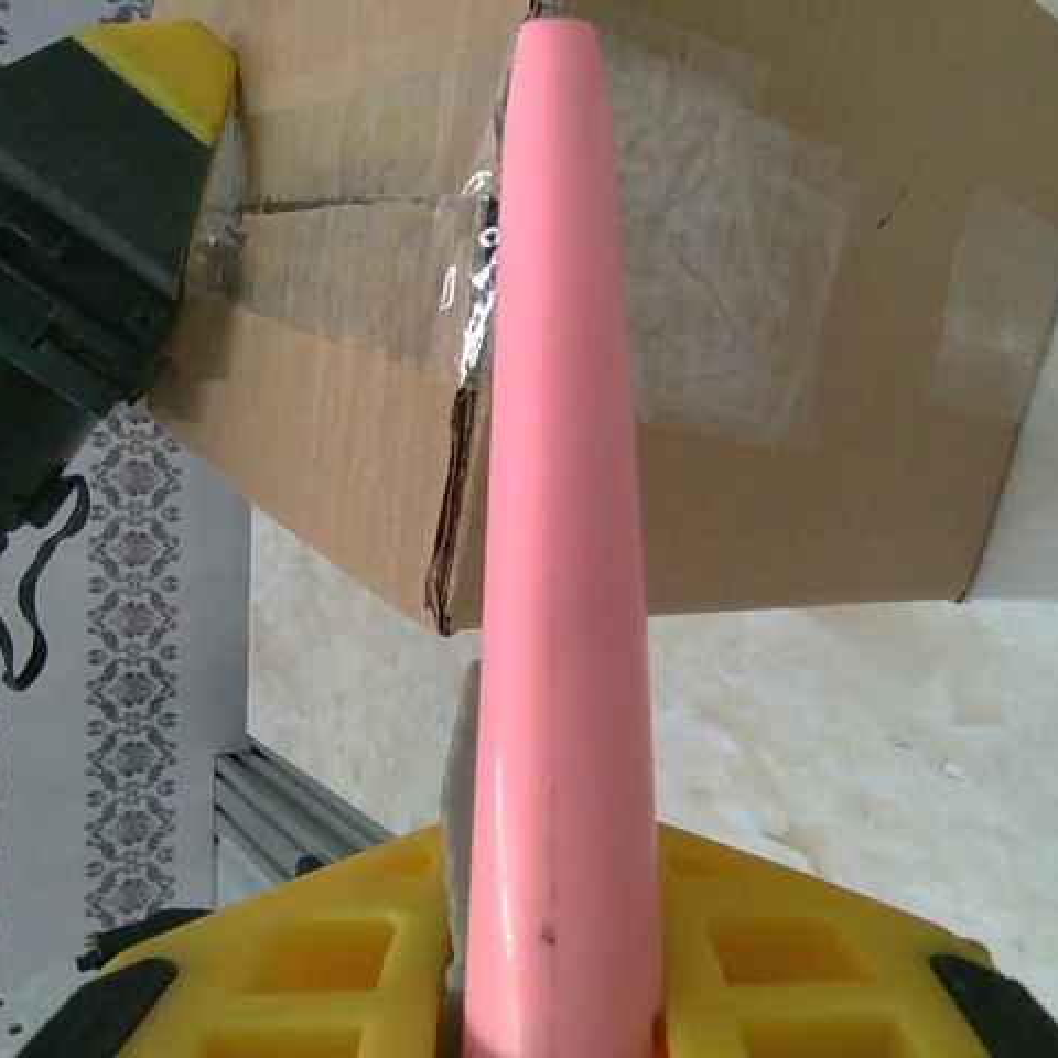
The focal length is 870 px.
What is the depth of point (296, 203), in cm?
17.7
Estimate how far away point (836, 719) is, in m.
0.265
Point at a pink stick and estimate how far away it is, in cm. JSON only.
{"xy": [565, 898], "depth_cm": 5.4}
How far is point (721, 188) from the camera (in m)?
0.141
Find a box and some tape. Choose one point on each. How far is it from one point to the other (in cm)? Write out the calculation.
Box: at (858, 181), depth ~ 15.9 cm
Tape: at (1010, 258), depth ~ 19.6 cm
Difference across the image ~ 4.8 cm
Depth difference = 19.6 - 15.9 = 3.7 cm
Distance = sqrt(difference across the image**2 + depth difference**2) = sqrt(4.8**2 + 3.7**2) = 6.1 cm
